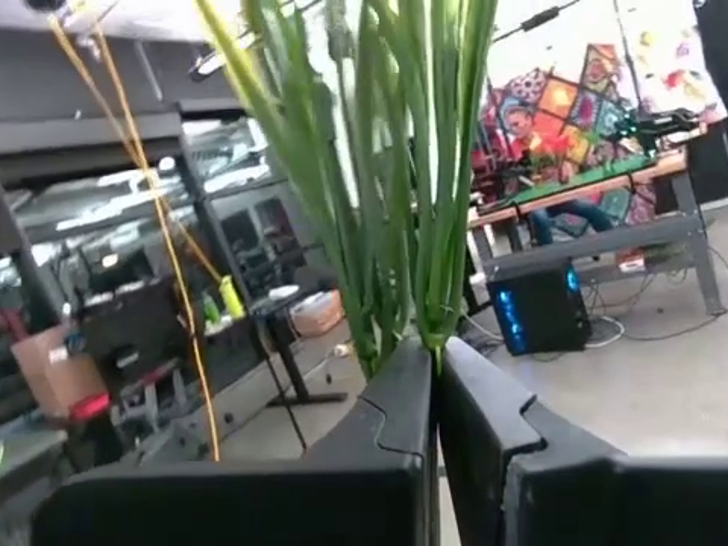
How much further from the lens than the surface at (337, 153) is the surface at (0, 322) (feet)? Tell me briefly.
I'd say 10.0ft.
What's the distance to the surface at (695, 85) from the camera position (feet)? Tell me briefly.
That's 12.2ft.
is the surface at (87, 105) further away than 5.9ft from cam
Yes
